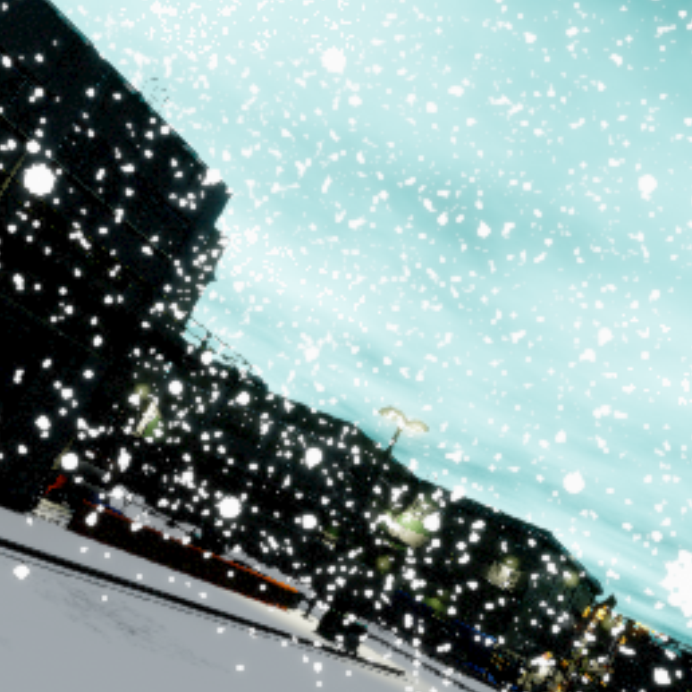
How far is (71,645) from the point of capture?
13.3 meters

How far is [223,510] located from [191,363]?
106ft

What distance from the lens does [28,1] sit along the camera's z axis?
29.2 meters

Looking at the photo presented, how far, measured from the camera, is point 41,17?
29717 millimetres

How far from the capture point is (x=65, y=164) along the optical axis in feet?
104

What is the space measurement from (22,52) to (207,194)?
984cm

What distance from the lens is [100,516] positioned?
1029 inches

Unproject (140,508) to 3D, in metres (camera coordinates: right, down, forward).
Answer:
(-15.05, 12.10, 61.97)

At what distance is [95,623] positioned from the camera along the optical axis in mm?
15796

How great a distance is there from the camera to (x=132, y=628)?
17072 millimetres

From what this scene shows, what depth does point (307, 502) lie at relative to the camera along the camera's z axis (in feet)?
255

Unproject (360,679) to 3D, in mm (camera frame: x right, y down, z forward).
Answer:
(465, 11145, 27639)

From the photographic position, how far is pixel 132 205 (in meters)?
34.5

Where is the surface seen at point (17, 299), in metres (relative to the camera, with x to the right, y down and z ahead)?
(-11.97, -1.56, 31.39)

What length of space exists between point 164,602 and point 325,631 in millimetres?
11620
